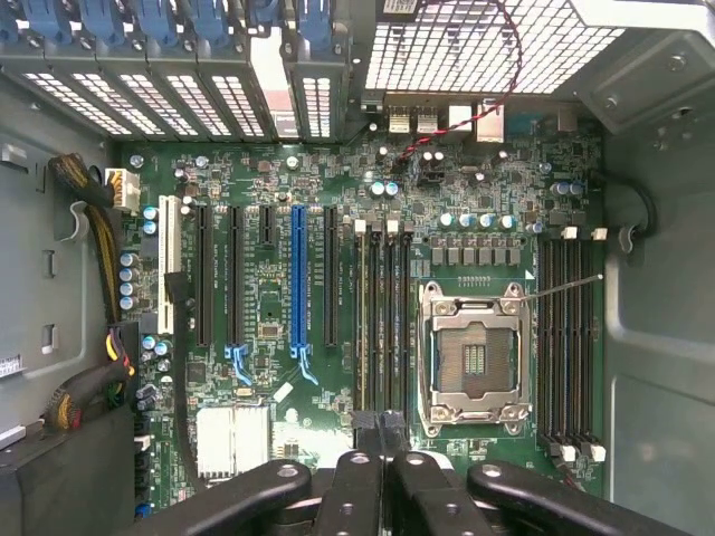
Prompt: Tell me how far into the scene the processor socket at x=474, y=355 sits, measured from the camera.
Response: 11.6 inches.

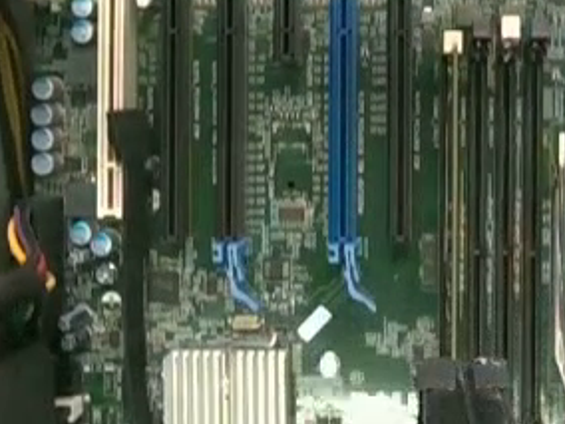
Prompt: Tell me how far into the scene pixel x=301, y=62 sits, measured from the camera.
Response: 11.3 inches.

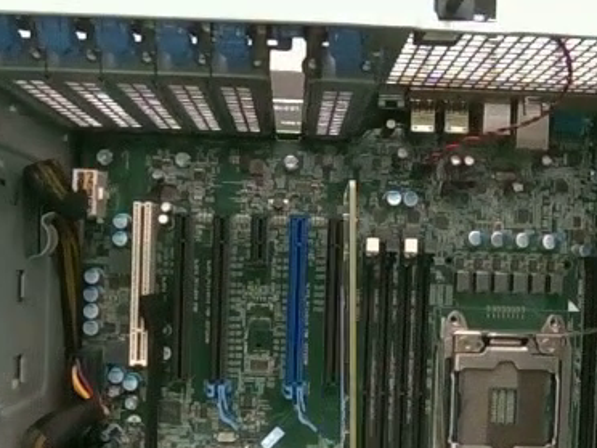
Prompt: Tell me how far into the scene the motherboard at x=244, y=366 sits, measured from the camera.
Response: 13.4 inches.

